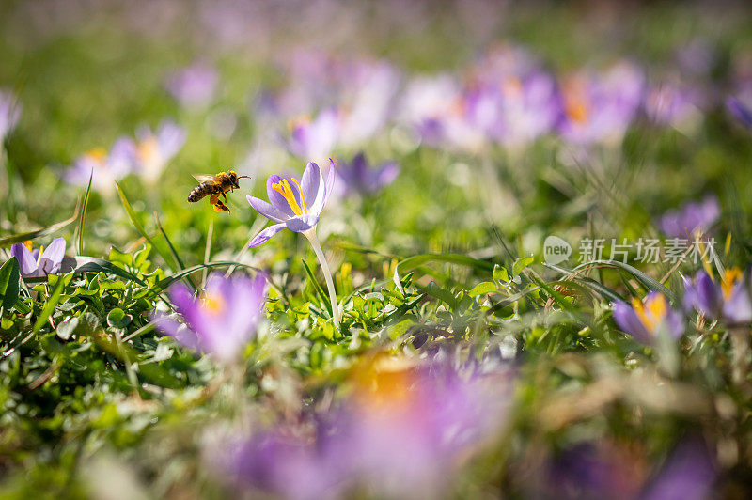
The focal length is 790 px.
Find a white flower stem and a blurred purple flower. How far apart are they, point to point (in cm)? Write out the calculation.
White flower stem: pixel (325, 273), depth ≈ 38.8 cm
Blurred purple flower: pixel (217, 315), depth ≈ 35.2 cm
Offset in the image plane ≈ 4.9 cm
Depth offset = 38.8 - 35.2 = 3.6 cm
Total distance = √(offset in the image plane² + depth offset²) = √(4.9² + 3.6²) = 6.1 cm
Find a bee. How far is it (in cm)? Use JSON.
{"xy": [215, 188], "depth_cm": 44.4}
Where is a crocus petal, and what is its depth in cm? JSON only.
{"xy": [319, 191], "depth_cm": 38.4}
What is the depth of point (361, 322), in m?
0.41
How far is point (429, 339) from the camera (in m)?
0.40
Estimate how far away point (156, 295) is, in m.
0.41
